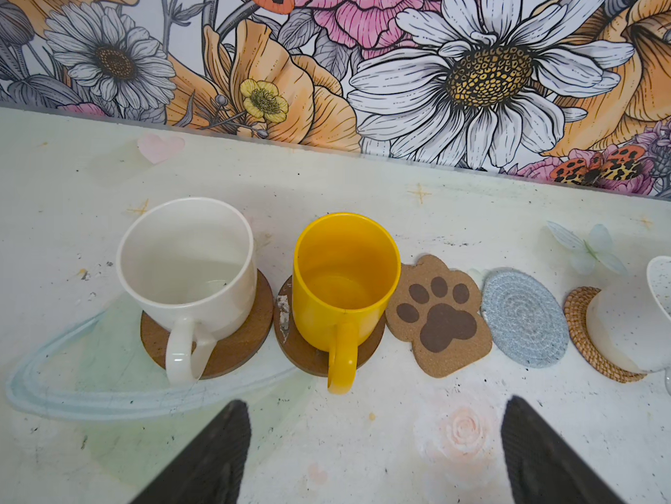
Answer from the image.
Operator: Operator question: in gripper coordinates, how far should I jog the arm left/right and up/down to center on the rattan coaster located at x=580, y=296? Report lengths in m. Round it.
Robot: 0.26 meters to the right, then 0.16 meters down.
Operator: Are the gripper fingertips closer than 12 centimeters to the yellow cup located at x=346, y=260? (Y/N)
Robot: N.
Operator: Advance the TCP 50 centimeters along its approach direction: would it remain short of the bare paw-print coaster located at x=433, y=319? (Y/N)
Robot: N.
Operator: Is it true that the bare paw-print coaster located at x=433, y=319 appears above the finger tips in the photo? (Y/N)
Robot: Y.
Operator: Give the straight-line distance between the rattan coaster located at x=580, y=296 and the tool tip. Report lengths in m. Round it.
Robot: About 0.40 meters.
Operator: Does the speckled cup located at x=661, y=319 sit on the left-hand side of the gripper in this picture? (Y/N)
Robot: N.
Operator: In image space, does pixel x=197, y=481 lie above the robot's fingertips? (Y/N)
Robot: N.
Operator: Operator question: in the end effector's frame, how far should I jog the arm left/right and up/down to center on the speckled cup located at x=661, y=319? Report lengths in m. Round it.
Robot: 0.26 meters to the right, then 0.11 meters down.
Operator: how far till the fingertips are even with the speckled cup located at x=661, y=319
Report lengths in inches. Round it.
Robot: About 7 inches.
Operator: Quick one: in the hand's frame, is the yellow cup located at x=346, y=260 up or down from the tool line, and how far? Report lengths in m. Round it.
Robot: 0.07 meters down.
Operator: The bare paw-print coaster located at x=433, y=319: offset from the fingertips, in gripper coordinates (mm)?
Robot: 63 millimeters to the right, then 145 millimeters down, then 211 millimeters forward.
